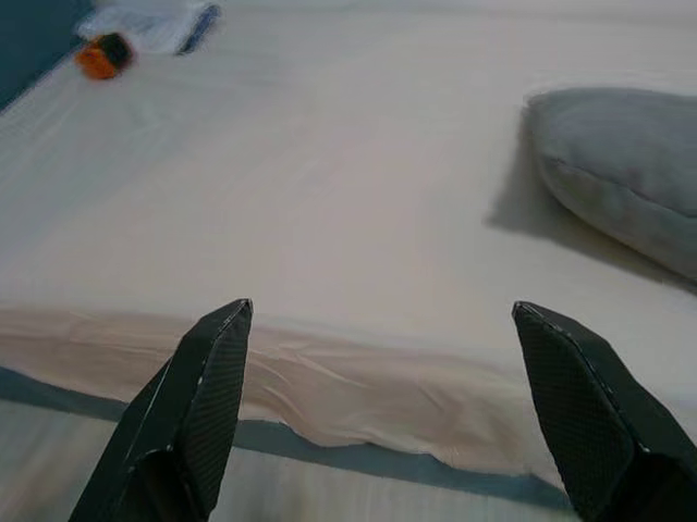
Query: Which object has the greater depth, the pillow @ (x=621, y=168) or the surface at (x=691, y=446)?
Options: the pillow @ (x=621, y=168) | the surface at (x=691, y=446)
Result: the pillow @ (x=621, y=168)
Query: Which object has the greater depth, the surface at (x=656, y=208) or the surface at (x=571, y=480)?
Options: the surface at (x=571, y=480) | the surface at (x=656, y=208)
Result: the surface at (x=656, y=208)
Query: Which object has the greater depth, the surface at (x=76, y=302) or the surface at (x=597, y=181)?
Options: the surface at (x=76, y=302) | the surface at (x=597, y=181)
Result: the surface at (x=76, y=302)
